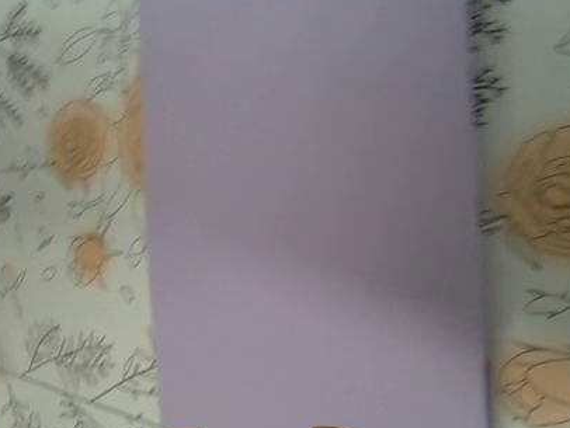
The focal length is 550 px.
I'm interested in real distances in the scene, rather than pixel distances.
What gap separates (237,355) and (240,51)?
8.3 cm

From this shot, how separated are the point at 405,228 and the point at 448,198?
0.012m

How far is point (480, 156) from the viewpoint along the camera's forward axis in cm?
11.9

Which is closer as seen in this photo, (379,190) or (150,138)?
(379,190)

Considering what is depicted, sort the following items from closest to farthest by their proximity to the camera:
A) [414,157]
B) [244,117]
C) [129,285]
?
[414,157] → [244,117] → [129,285]

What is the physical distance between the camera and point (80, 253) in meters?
0.184

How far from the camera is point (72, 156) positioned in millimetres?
185

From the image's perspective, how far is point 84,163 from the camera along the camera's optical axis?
0.182 meters

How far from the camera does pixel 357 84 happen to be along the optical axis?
133mm

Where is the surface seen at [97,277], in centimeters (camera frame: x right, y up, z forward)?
(-6.3, -2.1, 18.1)

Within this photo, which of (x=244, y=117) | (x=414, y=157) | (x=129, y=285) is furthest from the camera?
(x=129, y=285)

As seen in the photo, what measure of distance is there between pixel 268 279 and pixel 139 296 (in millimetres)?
49

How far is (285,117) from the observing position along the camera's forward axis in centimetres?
14.3

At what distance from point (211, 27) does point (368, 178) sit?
0.062 meters

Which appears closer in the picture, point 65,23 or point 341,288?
point 341,288

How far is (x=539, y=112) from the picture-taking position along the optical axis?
114mm

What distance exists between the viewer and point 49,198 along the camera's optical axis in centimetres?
19.1

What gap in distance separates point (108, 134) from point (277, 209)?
6.7cm

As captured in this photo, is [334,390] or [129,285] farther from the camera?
[129,285]

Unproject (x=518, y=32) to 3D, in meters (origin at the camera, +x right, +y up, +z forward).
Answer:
(0.047, 0.036, 0.116)

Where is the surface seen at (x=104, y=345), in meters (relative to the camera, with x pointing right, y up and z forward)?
(-0.061, -0.044, 0.180)

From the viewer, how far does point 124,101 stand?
0.171 m

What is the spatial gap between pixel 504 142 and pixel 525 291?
3.1cm
